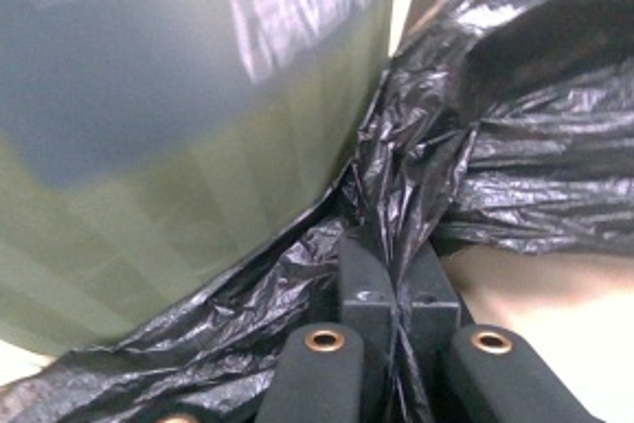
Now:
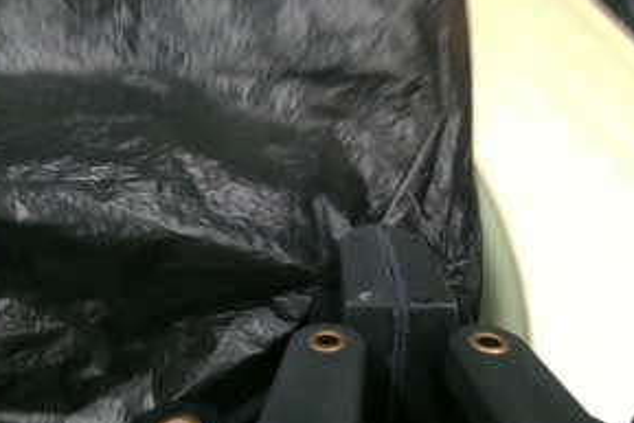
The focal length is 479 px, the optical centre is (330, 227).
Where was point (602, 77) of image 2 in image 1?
out of view
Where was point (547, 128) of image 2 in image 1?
out of view
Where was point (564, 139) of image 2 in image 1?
out of view
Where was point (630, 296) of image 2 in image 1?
out of view
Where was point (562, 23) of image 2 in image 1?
out of view
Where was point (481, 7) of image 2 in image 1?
out of view
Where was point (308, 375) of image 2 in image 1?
on the gripper
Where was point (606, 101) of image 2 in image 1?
out of view
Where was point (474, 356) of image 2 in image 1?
on the gripper
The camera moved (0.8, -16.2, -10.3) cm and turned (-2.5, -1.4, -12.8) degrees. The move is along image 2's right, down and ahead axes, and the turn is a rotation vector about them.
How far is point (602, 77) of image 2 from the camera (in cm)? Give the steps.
Match in image 1: out of view, so can't triangulate
Depth ≈ 41.8 cm
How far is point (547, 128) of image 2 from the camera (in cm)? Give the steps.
Match in image 1: out of view, so can't triangulate
Depth ≈ 38.8 cm
